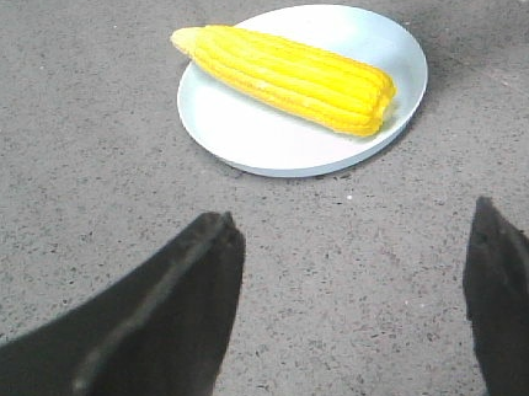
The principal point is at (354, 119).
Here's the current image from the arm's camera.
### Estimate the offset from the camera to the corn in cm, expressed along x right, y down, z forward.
(-1.1, -1.8, 39.3)

